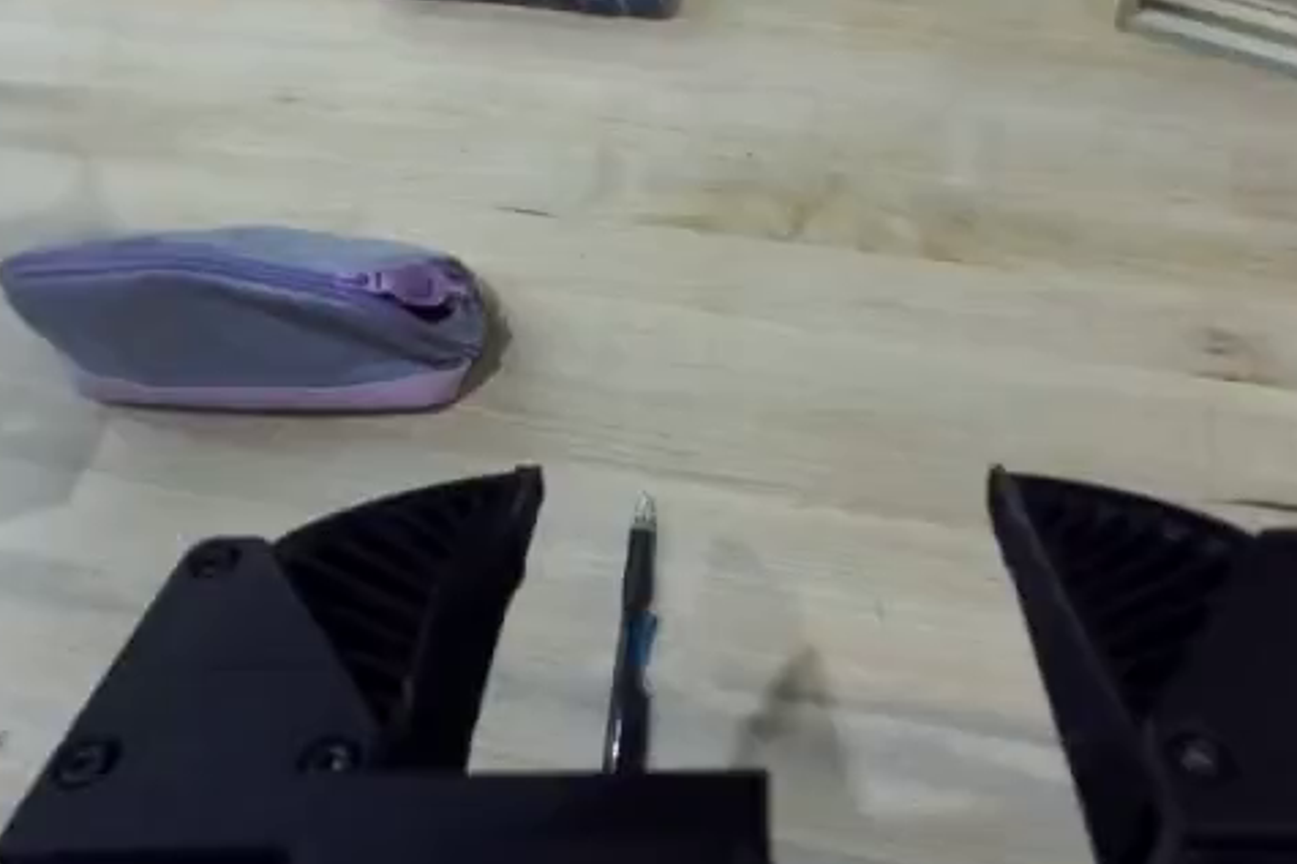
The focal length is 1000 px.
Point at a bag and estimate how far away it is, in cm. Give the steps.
Position in the image: (249, 317)
Edges: (23, 318), (489, 318)
Span in the image = 489 - 23 = 466 px
Actual span ≈ 21.5 cm
Depth = focal length · actual span / span in the image = 1000 · 21.5 / 466 = 46.1 cm
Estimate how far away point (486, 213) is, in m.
0.55
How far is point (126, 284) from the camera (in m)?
0.45
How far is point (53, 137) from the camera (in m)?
0.60
